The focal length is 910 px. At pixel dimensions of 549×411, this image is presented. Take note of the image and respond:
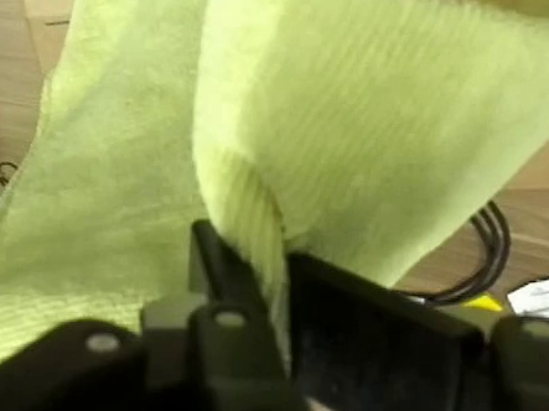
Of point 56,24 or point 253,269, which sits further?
point 56,24

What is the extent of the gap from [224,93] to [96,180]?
4.0 centimetres

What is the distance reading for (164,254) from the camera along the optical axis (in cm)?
16.8

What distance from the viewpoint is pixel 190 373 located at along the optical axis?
4.70 inches

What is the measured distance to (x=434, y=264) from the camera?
1.021 metres

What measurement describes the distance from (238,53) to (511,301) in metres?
0.934

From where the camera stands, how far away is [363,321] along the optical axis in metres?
0.136

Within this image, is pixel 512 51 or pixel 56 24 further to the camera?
pixel 56 24

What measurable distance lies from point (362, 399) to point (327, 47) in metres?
0.055

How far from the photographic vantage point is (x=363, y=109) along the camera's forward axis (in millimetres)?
154

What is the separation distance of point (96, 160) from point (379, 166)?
57mm

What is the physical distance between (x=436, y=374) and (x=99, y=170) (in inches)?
3.53

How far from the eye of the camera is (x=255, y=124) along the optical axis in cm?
15.3

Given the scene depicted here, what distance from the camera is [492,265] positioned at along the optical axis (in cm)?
100.1

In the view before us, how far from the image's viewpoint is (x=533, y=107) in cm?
16.1

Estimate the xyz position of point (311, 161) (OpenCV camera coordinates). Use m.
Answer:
(0.006, -0.008, 0.158)

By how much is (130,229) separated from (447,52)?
0.065 meters

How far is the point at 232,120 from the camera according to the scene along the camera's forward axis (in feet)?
0.503

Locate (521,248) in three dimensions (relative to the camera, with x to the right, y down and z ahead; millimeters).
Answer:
(242, 42, 996)

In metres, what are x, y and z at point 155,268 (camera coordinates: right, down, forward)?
(-0.022, 0.012, 0.167)
